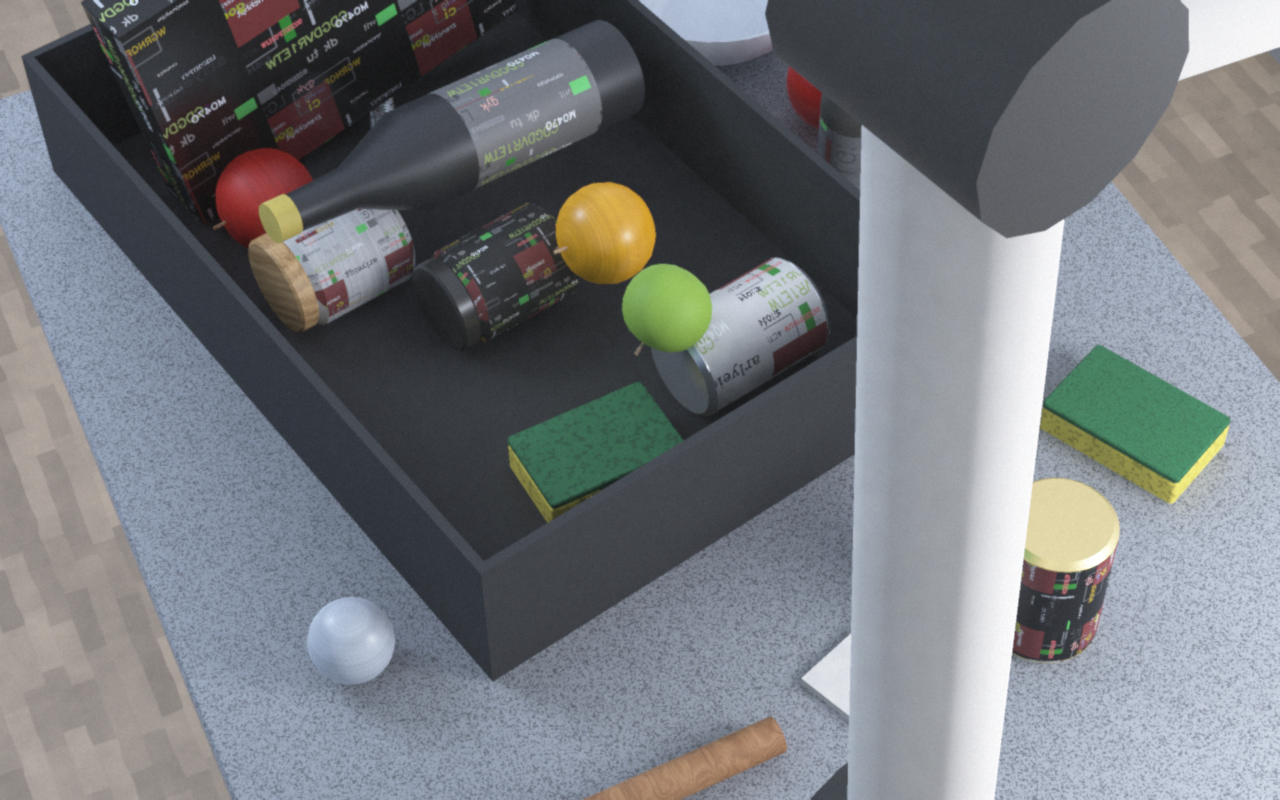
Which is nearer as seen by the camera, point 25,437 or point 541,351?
point 541,351

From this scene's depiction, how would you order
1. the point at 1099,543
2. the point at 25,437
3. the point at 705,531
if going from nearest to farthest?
the point at 1099,543, the point at 705,531, the point at 25,437

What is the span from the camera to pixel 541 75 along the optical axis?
68.35 inches

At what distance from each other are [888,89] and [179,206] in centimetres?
112.3

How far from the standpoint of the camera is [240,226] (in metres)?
1.77

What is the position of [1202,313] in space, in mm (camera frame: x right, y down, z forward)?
(414, -64, 1765)

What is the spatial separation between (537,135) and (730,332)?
0.21 meters

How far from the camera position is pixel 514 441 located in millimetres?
1651

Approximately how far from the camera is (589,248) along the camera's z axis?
5.487ft

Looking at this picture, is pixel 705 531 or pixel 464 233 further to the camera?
pixel 464 233

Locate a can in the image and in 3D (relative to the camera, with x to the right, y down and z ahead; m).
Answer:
(748,337), at (0.075, -0.043, 1.664)

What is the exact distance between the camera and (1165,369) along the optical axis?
1.73 m

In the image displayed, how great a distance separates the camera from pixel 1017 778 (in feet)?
4.97

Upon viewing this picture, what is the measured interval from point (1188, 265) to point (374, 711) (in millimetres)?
1811

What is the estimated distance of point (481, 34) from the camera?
1.90m

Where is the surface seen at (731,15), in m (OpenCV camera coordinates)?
(0.076, -0.317, 1.977)

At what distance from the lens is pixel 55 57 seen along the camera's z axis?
70.71 inches

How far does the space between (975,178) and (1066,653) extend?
819mm

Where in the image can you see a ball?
(351, 640)
